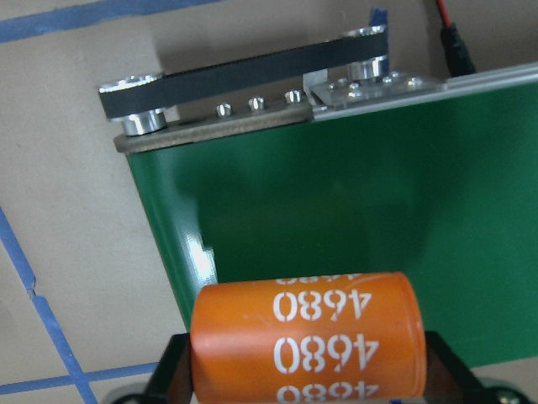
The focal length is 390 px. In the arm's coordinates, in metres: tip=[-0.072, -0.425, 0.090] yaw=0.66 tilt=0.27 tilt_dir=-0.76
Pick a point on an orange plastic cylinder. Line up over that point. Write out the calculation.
Orange plastic cylinder: pixel (334, 337)
Spot straight below the gripper: (295, 303)
Gap right in the picture ≈ 0.008 m
Gap up in the picture ≈ 0.024 m (measured in the arm's xy plane; from this camera angle, the point appears below the landing spot)
Picture right, in the arm's axes = (cos(yaw), sin(yaw)) = (cos(0.66), sin(0.66)) = (0.790, 0.613)
Picture up, in the arm's axes = (-sin(yaw), cos(yaw)) = (-0.613, 0.790)
Move = gap right × picture right + gap up × picture up = 0.008 × (0.790, 0.613) + 0.024 × (-0.613, 0.790) = (-0.008, 0.024) m
Target = tip + move = (-0.072, -0.425) + (-0.008, 0.024) = (-0.080, -0.401) m
Length of the move = √((-0.008)² + 0.024²) = 0.025 m
Lined up before the move (within 0.02 m)? 0.025 ≥ 0.02, so no
